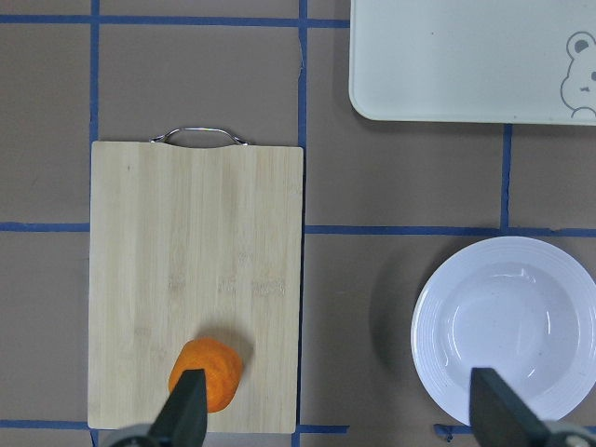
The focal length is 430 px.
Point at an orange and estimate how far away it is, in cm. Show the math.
Pixel: (208, 354)
Edge pixels: (177, 358), (237, 388)
Size in the image = √((237 - 177)² + (388 - 358)²) = 67 px
Real size ≈ 7.1 cm
Depth = focal length · real size / size in the image = 430 · 7.1 / 67 = 45.6 cm
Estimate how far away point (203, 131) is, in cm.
50.0
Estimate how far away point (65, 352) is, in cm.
50.9
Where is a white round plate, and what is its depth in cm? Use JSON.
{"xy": [507, 306], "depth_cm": 50.8}
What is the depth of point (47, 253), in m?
0.50
